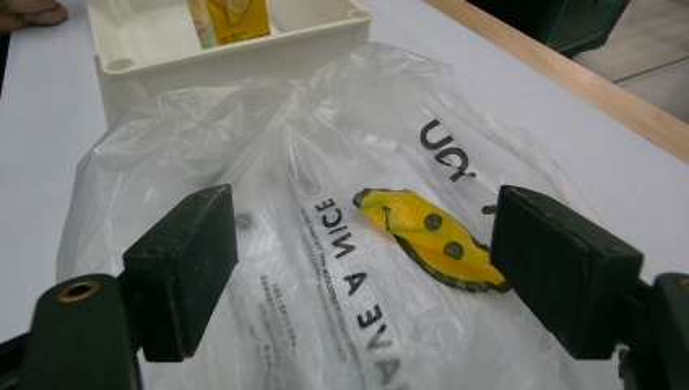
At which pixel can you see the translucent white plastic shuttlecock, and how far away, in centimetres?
Translucent white plastic shuttlecock not visible.
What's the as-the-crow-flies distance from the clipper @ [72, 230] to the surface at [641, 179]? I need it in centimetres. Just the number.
Not found.
